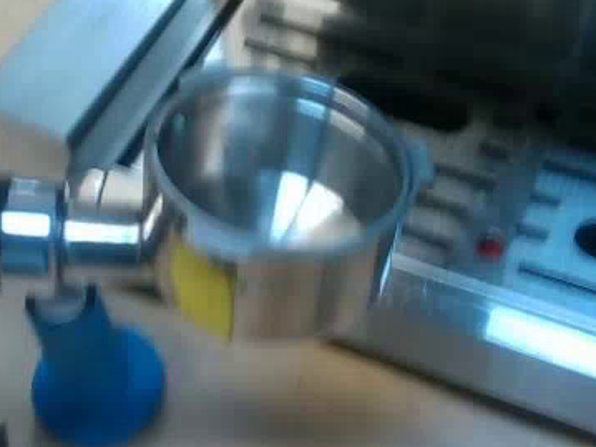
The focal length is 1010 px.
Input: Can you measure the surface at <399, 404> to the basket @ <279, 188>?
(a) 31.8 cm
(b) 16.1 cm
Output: b
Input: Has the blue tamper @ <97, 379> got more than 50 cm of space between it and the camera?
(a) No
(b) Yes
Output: a
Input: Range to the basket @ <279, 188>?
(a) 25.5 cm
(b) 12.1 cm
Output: a
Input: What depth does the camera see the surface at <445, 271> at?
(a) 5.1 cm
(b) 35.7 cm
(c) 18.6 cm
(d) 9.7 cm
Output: b
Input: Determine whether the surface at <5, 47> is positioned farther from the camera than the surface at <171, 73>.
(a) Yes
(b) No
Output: a
